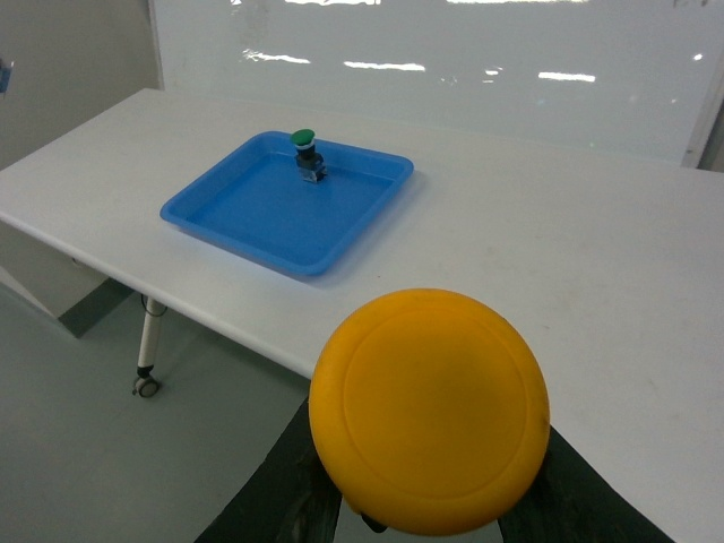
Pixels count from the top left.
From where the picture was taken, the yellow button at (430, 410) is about 6.9 centimeters away.
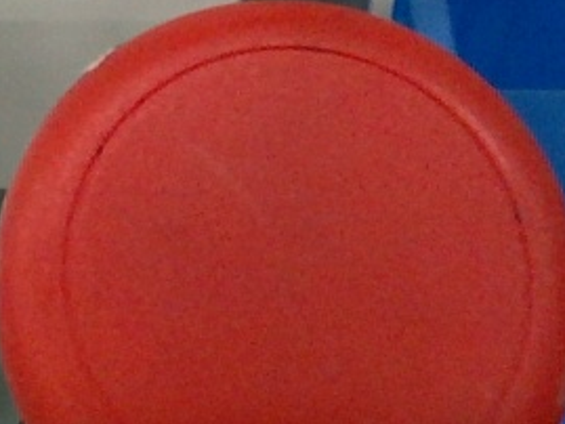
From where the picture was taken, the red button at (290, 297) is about 6.3 centimeters away.
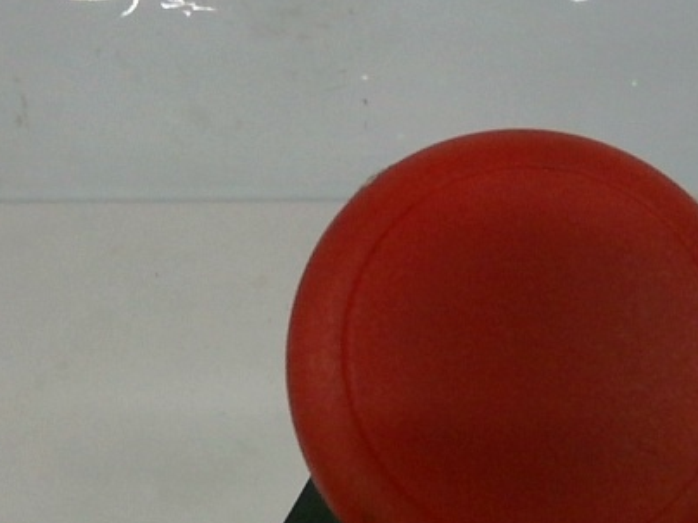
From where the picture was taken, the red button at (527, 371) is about 6.0 centimeters away.
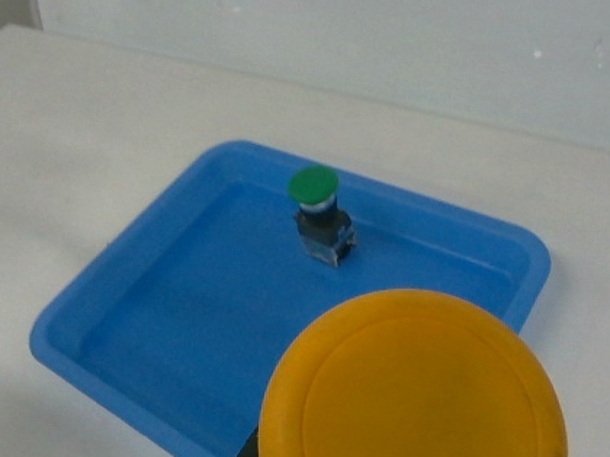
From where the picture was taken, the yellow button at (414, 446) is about 6.7 centimeters away.
